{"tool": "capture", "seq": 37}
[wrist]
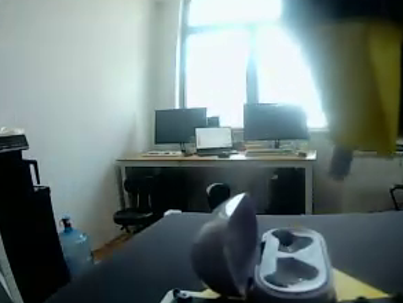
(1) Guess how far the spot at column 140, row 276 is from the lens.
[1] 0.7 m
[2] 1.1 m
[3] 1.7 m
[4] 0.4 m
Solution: 4
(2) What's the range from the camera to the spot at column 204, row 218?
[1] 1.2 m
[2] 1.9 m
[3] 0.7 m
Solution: 3
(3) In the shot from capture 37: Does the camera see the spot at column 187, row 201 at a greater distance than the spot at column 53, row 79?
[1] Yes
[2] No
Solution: 1
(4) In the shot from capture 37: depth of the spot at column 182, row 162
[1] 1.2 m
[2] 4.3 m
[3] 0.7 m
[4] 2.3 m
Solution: 4
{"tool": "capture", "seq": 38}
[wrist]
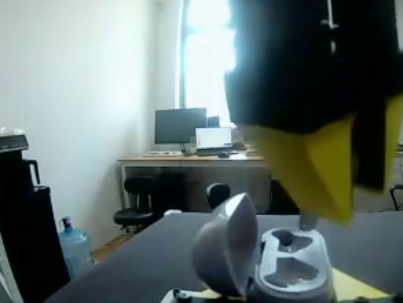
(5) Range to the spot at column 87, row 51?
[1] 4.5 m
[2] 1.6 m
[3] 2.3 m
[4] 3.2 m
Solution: 3
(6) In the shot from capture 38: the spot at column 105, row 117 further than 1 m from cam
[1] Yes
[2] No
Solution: 1
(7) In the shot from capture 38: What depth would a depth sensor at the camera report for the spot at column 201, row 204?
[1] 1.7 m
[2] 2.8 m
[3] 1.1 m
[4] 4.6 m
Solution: 2
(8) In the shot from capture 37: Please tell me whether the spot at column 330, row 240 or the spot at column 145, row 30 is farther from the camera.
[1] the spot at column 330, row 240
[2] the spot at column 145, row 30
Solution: 2
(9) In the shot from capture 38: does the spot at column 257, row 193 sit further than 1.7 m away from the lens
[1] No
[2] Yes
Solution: 2
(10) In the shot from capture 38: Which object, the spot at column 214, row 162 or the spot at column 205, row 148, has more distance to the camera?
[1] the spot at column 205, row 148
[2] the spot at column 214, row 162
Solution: 1
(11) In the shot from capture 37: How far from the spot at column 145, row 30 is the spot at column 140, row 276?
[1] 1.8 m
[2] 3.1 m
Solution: 2
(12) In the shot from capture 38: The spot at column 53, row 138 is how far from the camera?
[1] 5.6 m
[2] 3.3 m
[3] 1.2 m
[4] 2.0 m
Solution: 4
